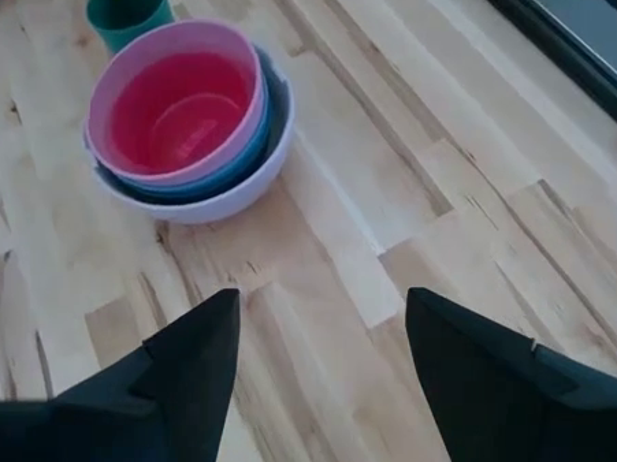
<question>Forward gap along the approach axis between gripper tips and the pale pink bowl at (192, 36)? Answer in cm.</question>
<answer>Still 31.9 cm.</answer>
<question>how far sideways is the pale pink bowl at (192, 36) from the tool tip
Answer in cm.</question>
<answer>Should be 9.1 cm left.</answer>
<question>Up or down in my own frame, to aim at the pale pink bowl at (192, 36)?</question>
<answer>Up, in the image.</answer>
